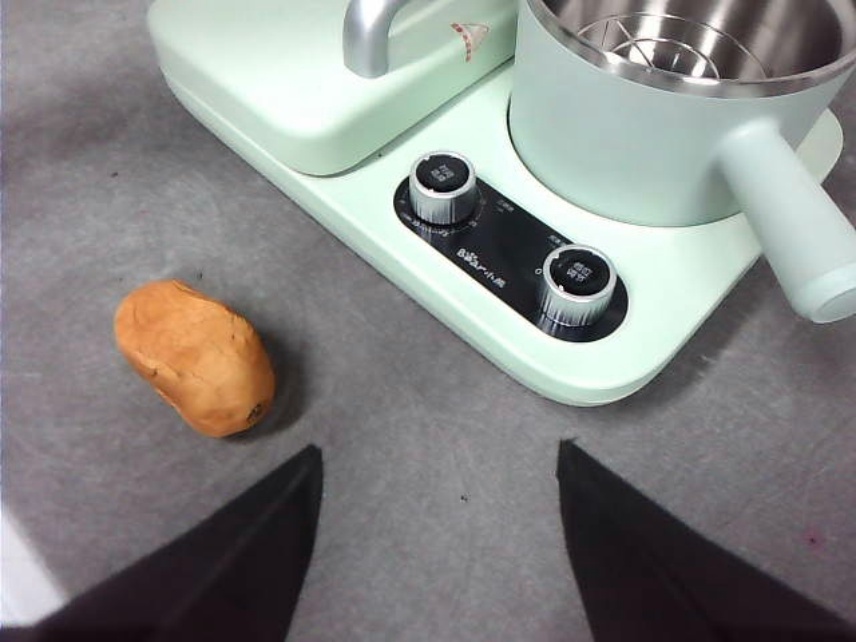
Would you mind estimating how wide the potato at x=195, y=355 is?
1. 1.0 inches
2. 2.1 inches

2

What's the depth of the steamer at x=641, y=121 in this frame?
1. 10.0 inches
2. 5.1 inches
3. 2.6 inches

1

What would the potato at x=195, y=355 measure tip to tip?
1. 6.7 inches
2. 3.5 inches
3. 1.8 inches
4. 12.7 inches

2

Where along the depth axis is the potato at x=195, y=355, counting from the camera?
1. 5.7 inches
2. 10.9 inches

2

